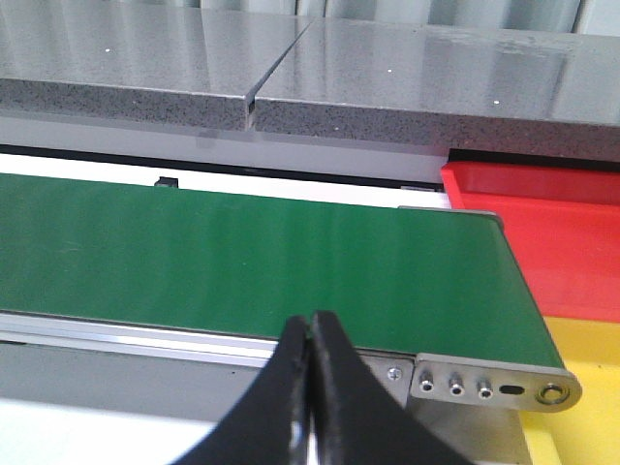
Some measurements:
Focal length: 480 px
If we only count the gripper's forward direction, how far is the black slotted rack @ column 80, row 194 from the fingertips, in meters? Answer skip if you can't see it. skip
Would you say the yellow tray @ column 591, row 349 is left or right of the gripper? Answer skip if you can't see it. right
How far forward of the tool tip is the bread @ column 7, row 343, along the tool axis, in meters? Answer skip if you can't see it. skip
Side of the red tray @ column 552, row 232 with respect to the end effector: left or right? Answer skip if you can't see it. right
